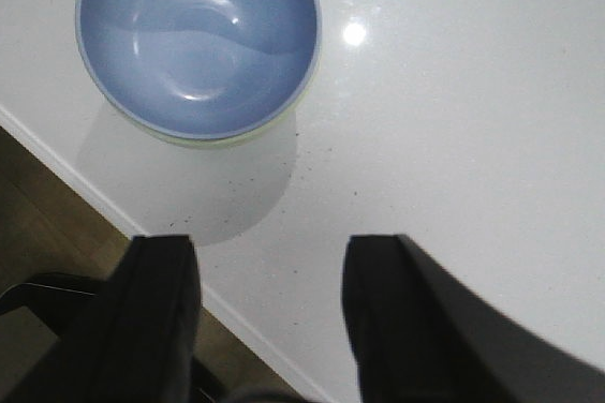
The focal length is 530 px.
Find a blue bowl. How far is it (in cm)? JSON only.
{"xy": [198, 16], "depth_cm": 35.1}
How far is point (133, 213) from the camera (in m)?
0.33
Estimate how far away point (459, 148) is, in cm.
34.5
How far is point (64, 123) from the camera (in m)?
0.35
